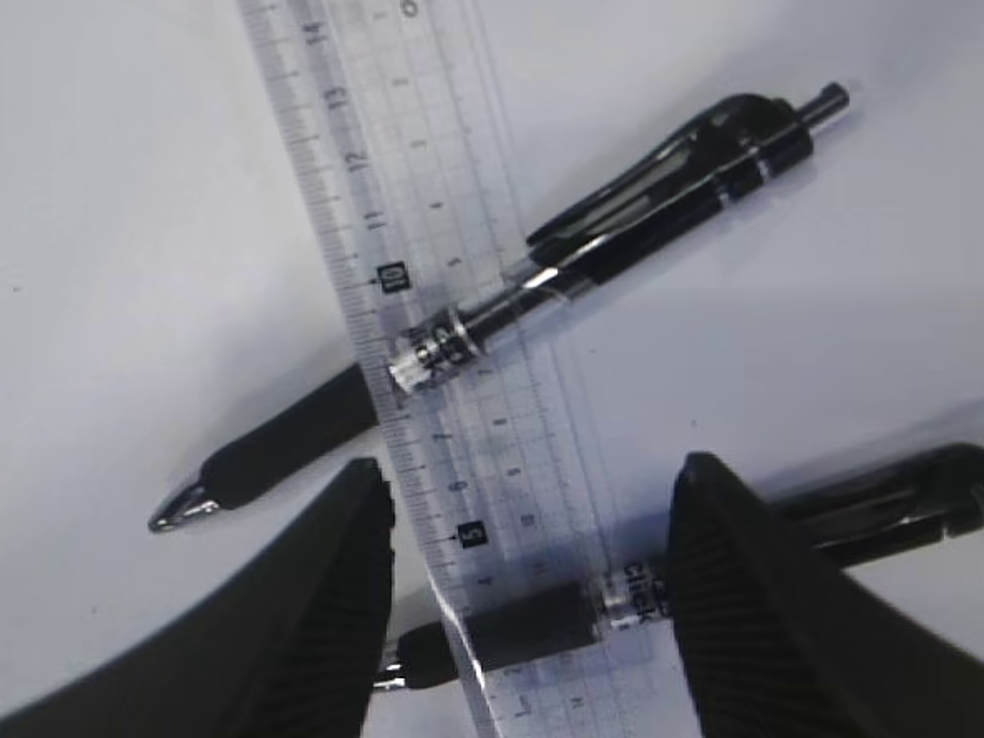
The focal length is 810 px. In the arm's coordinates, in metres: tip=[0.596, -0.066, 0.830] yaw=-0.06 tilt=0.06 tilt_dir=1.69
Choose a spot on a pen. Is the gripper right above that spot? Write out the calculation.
Pen: at (953, 490)
Where the gripper would land: (525, 377)
Gap right in the picture ≈ 0.079 m
Gap up in the picture ≈ -0.019 m
Picture right, in the arm's axes = (cos(yaw), sin(yaw)) = (cos(-0.06), sin(-0.06)) = (0.998, -0.060)
Picture up, in the arm's axes = (-sin(yaw), cos(yaw)) = (0.060, 0.998)
Move = gap right × picture right + gap up × picture up = 0.079 × (0.998, -0.060) + (-0.019) × (0.060, 0.998) = (0.078, -0.024) m
Target = tip + move = (0.596, -0.066) + (0.078, -0.024) = (0.674, -0.090) m
Length of the move = √(0.078² + (-0.024)²) = 0.082 m
Lined up (within 0.02 m)? 0.082 ≥ 0.02, so no
